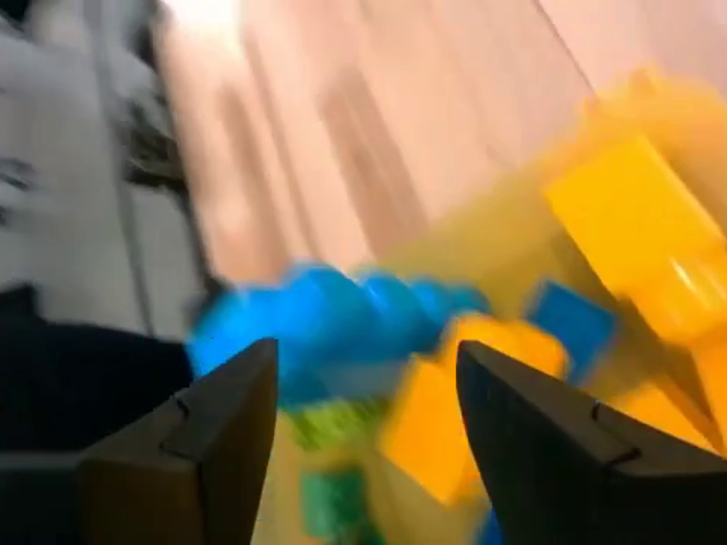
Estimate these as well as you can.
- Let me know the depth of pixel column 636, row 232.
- 0.149 meters
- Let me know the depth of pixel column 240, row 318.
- 0.154 meters
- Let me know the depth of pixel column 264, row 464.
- 0.091 meters
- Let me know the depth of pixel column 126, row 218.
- 2.198 meters
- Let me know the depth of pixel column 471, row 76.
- 0.257 meters
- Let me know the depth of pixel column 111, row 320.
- 2.225 meters
